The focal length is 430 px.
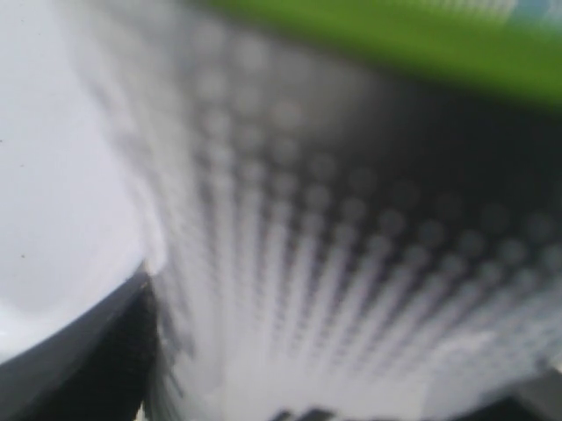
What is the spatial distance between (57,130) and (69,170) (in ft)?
0.070

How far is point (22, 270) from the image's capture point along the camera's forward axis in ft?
0.530

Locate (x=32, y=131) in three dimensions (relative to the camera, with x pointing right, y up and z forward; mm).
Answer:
(-106, 26, 187)

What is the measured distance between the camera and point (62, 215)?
171 millimetres

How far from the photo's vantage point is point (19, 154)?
18.2 centimetres

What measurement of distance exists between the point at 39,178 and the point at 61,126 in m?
0.025

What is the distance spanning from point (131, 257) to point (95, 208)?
0.026 meters

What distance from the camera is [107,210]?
17.2cm

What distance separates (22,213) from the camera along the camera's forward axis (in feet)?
0.562

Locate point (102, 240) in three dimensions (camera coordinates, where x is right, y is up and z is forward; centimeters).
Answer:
(-6.8, -1.9, 16.7)

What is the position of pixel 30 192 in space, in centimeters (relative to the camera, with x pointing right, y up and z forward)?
(-10.0, -0.1, 17.5)

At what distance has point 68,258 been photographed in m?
0.164

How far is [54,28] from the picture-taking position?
0.210 m

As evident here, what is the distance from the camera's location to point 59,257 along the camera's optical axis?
0.538ft

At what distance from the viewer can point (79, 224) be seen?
0.557ft
